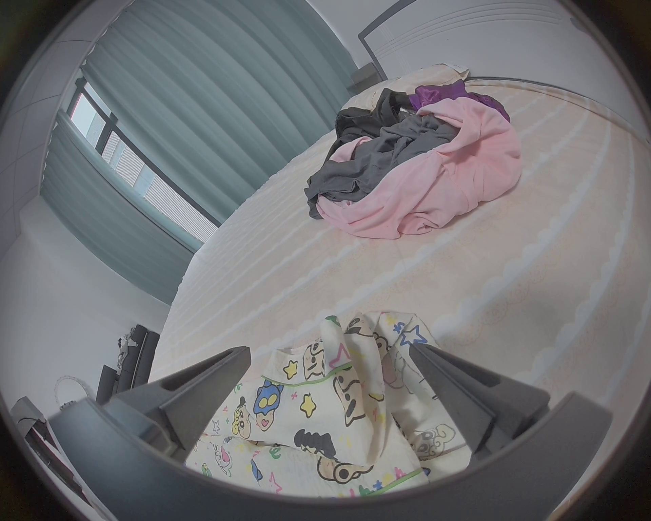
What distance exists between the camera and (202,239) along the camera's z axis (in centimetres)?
160.7

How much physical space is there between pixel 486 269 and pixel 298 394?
0.216m

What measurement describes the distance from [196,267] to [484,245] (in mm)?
1226

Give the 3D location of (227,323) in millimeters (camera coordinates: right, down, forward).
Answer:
(-210, 133, 337)

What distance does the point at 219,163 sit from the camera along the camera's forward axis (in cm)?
116.6

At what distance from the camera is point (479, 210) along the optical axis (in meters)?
0.161

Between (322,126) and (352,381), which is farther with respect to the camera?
(322,126)

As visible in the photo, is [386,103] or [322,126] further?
[322,126]

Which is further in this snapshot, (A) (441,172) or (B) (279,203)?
(B) (279,203)

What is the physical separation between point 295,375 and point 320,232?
23.3cm

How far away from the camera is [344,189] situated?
11.44 inches

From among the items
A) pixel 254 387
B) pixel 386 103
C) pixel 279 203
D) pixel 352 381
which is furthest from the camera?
pixel 279 203

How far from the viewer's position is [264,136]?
112.2 centimetres

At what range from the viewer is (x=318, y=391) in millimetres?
123

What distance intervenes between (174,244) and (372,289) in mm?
2042

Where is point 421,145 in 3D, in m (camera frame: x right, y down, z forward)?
(0.121, -0.144, 0.178)

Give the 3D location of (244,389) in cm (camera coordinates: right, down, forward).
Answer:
(-11.2, 17.8, 19.8)

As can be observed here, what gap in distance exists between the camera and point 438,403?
97 mm

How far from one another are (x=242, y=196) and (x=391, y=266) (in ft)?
5.023

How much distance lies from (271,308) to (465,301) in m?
0.261

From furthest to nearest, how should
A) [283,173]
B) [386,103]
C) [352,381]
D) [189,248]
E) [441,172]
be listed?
[189,248]
[283,173]
[386,103]
[441,172]
[352,381]

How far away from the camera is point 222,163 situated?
1173mm

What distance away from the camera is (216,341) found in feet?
1.062
